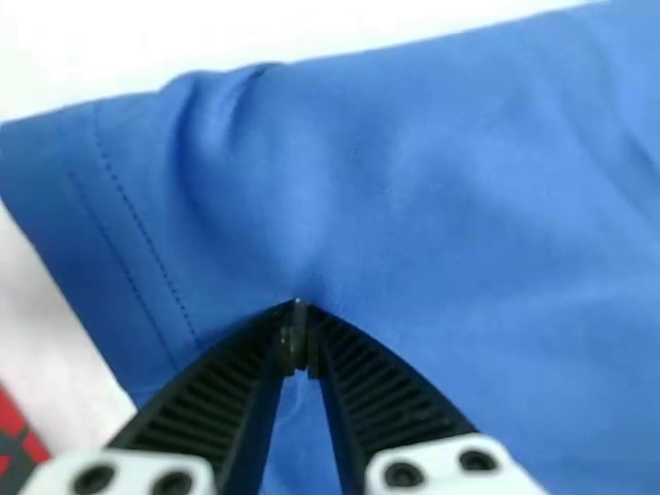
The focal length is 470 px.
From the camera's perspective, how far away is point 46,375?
124 mm

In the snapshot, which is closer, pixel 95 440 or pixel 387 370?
pixel 387 370

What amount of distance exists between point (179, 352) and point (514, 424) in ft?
0.336

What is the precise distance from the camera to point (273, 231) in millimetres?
115

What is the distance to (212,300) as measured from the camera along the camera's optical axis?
0.121 metres

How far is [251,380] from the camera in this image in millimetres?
96

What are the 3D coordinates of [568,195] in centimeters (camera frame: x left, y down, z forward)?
(-6.4, -1.2, 12.1)

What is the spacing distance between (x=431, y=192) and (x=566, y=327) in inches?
2.37

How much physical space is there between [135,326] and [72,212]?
3.2 cm

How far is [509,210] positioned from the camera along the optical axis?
0.121 meters

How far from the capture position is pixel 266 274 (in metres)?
0.121

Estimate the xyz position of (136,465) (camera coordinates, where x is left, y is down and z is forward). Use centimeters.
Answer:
(2.8, 3.4, 7.1)

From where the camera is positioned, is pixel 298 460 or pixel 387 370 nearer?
pixel 387 370

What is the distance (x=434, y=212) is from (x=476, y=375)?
53 millimetres

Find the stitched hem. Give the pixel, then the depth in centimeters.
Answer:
(135, 259), 11.5 centimeters

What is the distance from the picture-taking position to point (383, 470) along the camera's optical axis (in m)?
0.072

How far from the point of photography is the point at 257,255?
0.118 m
